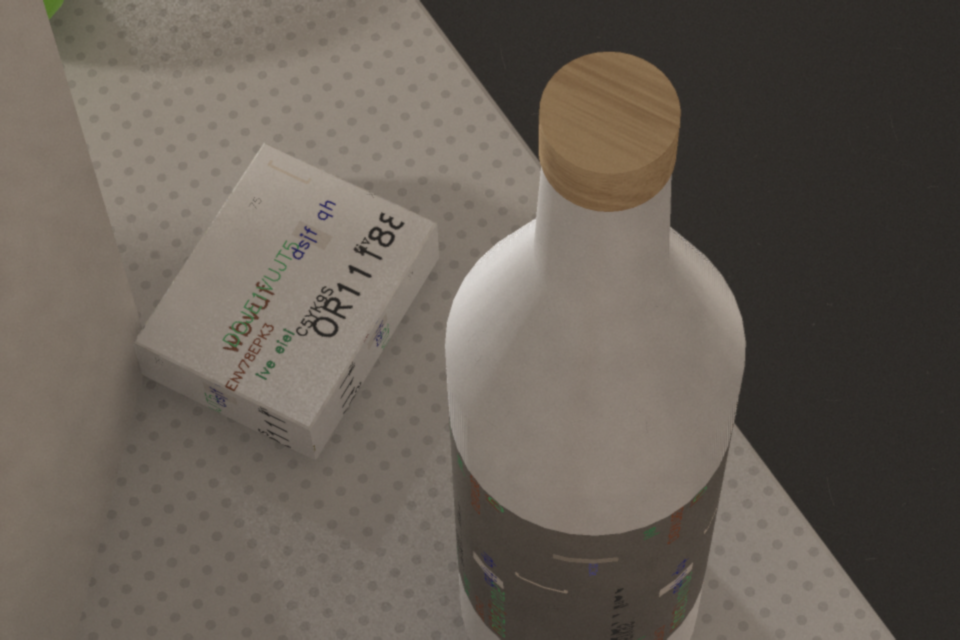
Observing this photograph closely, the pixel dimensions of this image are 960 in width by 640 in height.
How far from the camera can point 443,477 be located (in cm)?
83.4

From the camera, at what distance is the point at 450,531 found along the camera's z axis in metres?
0.826

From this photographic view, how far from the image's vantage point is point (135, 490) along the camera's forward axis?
83.3 cm

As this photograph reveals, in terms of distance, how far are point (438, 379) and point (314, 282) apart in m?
0.053

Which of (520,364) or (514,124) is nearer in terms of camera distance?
(520,364)

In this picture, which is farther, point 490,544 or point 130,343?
point 130,343

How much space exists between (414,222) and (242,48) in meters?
0.108

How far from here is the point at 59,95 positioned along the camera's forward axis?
69.4 centimetres

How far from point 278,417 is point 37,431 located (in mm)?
111

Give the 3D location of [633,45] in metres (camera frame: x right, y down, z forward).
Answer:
(0.106, -0.190, 1.778)

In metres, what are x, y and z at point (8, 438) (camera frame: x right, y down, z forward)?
(-0.128, 0.032, 0.695)

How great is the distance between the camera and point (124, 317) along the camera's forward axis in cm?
81.1

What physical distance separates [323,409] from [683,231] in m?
0.920

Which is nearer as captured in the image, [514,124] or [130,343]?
[130,343]

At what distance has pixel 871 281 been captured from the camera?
5.563ft

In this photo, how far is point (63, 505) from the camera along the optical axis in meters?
0.769

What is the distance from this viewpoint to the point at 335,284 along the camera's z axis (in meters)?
0.836

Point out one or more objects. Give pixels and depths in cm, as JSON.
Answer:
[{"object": "bottle", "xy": [592, 383], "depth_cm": 61.0}]
